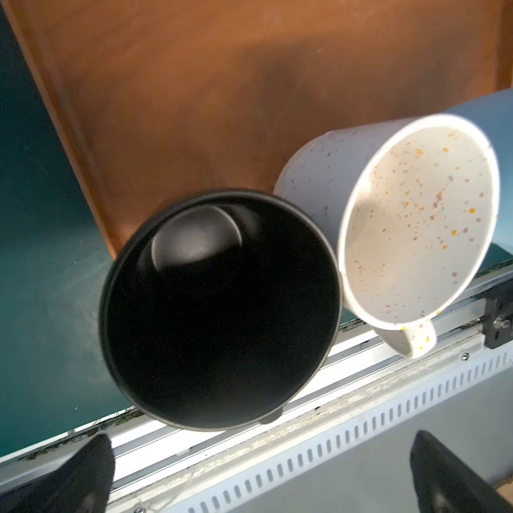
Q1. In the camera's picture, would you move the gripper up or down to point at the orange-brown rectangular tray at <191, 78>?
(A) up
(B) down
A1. (A) up

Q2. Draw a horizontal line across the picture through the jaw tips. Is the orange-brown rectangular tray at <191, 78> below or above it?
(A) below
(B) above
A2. (B) above

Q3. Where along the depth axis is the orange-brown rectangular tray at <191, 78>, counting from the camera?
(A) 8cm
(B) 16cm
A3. (B) 16cm

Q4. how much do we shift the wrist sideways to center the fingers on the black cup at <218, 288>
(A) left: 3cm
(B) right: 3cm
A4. (A) left: 3cm

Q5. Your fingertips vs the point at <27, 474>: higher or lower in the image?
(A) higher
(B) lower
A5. (A) higher

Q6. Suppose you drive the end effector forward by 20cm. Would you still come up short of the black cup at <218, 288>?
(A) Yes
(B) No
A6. (B) No

